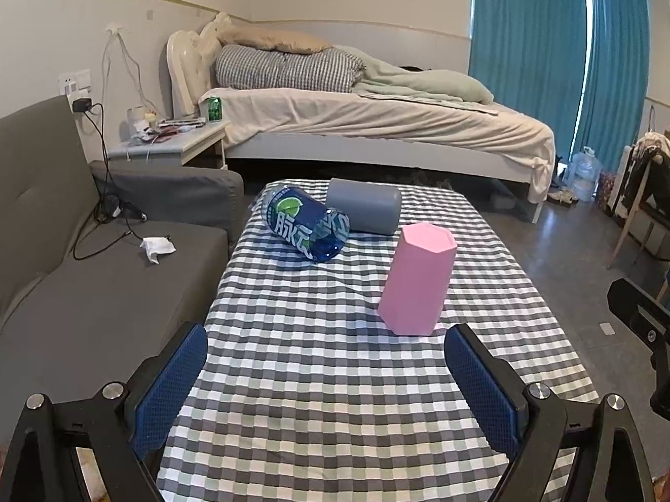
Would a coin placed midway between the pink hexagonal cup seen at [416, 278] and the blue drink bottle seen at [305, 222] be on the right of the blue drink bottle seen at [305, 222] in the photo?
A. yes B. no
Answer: A
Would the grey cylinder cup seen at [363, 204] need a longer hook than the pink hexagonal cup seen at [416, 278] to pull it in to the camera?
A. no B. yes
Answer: B
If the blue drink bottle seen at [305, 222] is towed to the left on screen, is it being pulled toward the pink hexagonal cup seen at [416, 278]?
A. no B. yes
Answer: A
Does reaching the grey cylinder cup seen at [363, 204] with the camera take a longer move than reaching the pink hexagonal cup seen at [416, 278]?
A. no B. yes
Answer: B
